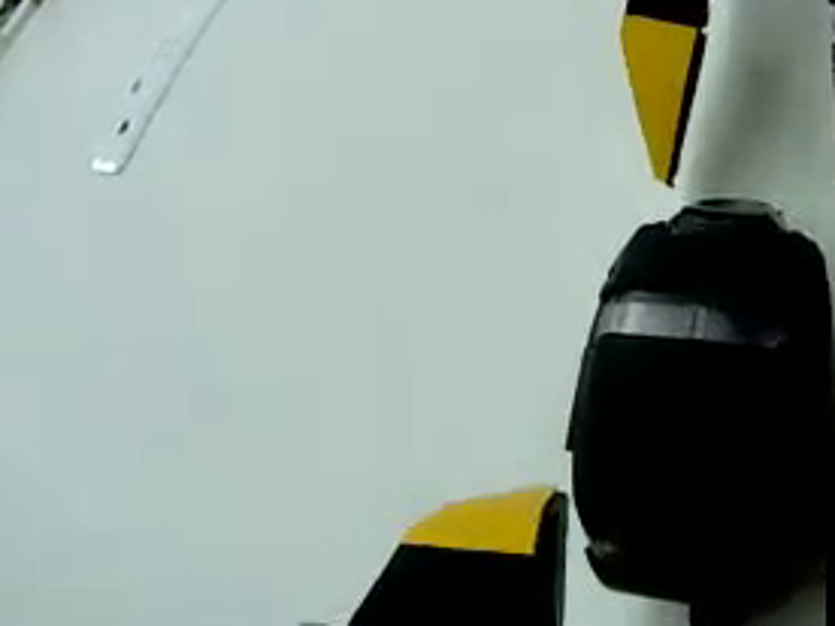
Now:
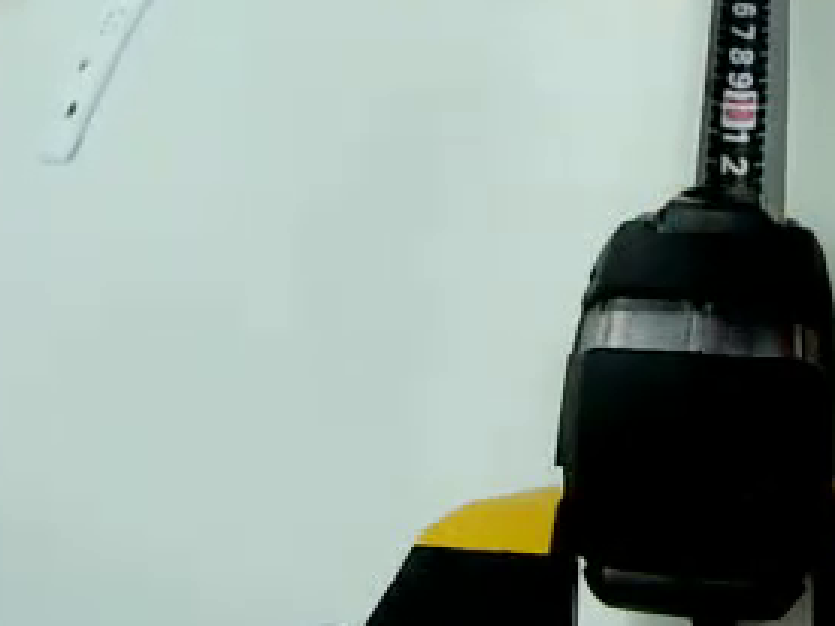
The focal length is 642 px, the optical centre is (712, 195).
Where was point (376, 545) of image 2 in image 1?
[394, 540]
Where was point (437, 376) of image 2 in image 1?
[464, 382]
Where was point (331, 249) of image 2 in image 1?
[371, 263]
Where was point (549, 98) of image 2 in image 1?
[582, 131]
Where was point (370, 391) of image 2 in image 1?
[400, 394]
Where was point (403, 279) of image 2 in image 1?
[438, 292]
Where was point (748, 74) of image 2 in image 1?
moved
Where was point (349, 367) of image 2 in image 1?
[381, 371]
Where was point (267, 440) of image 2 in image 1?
[297, 437]
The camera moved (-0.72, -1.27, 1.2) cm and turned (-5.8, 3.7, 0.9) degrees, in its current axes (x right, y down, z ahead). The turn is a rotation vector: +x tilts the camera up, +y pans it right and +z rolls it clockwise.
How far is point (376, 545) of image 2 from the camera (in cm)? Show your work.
Same point in image 1: (394, 540)
Lens distortion: too large to triangulate
Depth by eye: about 15.3 cm
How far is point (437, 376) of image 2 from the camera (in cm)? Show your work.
Same point in image 1: (464, 382)
Lens distortion: too large to triangulate
Depth by eye: about 17.6 cm
